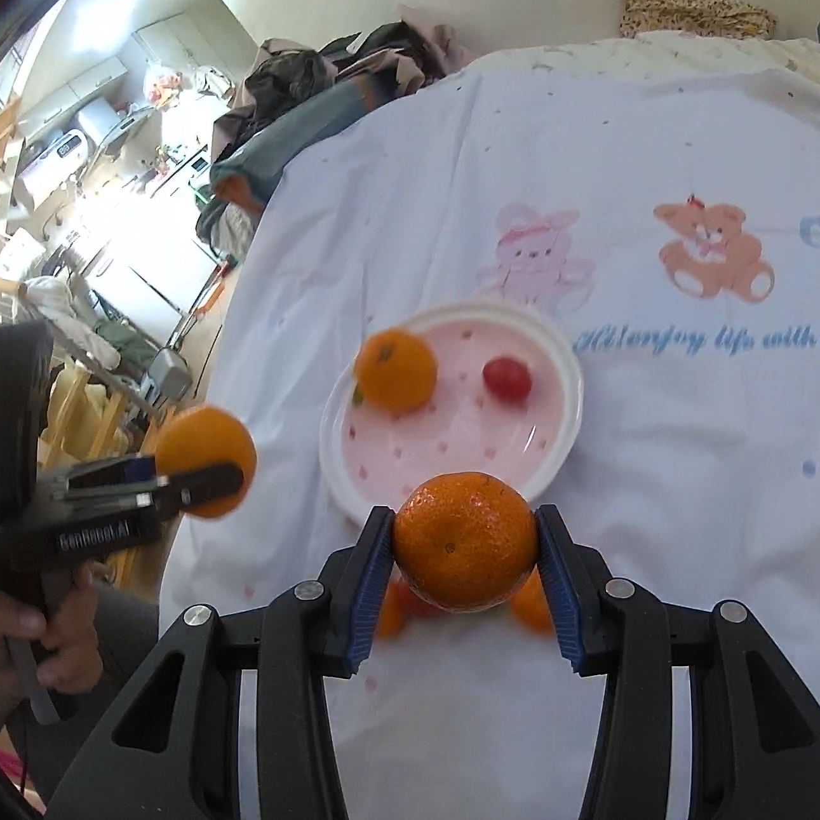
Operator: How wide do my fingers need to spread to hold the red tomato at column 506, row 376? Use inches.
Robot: That'd be about 1.3 inches.
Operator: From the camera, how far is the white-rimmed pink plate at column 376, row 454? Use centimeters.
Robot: Roughly 29.8 centimeters from the viewpoint.
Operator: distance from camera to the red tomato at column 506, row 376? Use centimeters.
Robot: Roughly 27.2 centimeters from the viewpoint.
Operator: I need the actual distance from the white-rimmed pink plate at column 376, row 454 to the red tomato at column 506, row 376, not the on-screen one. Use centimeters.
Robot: That's roughly 11.6 centimeters.
